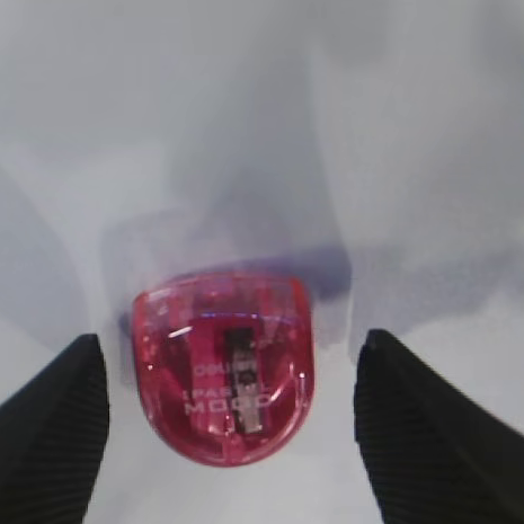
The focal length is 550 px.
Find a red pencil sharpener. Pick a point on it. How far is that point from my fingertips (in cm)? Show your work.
Where the fingertips would meet: pixel (229, 348), depth ≈ 12.1 cm
Red pencil sharpener: pixel (223, 340), depth ≈ 11.2 cm
Ahead = object depth − fingertip depth = 11.2 − 12.1 = -0.9 cm
Right of the fingertips ≈ -0.1 cm
Down from the fingertips ≈ -0.3 cm
Distance = √(ahead² + right² + down²) = √((-0.9)² + (-0.1)² + (-0.3)²) = 1.0 cm
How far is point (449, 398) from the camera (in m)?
0.089
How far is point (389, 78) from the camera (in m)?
0.109
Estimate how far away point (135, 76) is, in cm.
10.6
